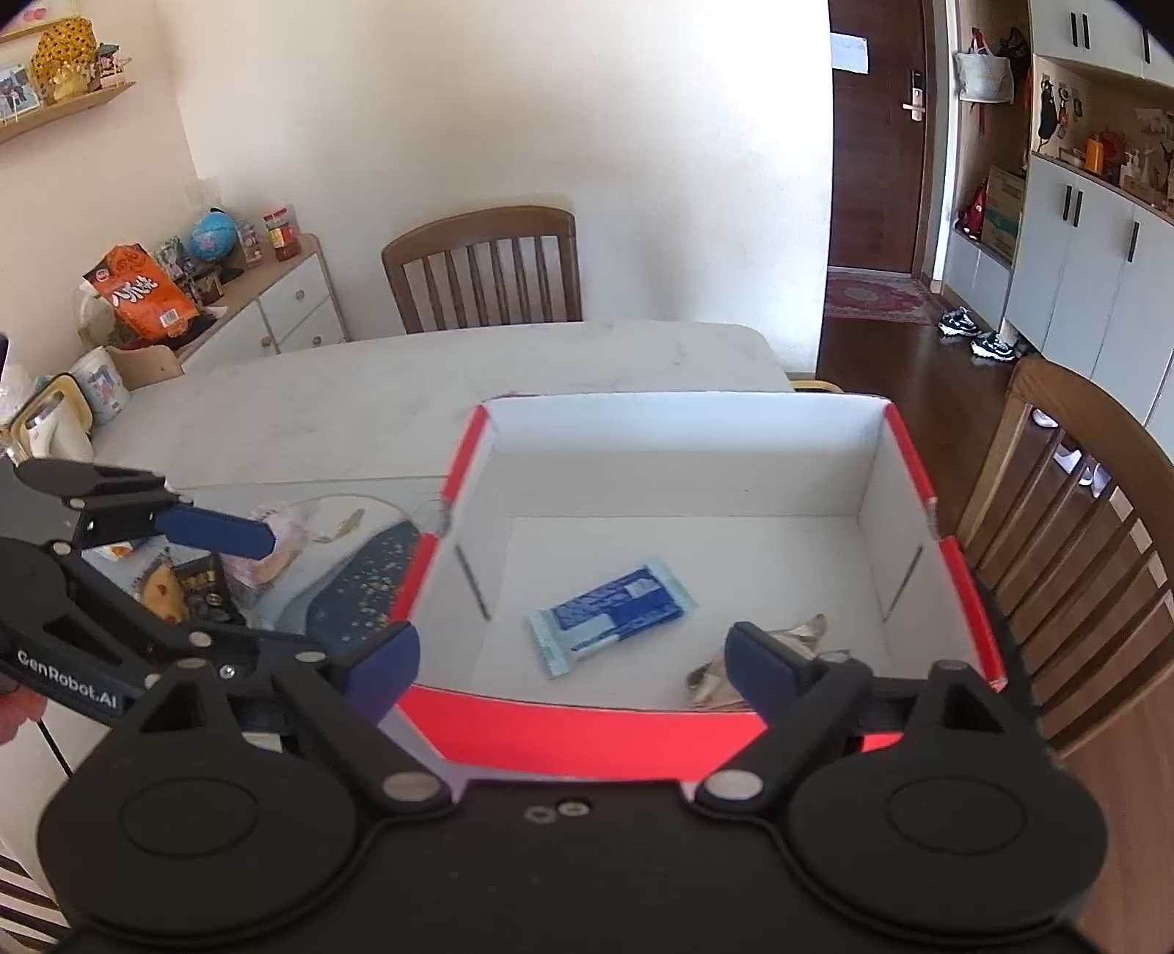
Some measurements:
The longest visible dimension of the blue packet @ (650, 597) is 10.0 cm.
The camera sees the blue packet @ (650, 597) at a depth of 34.8 cm.
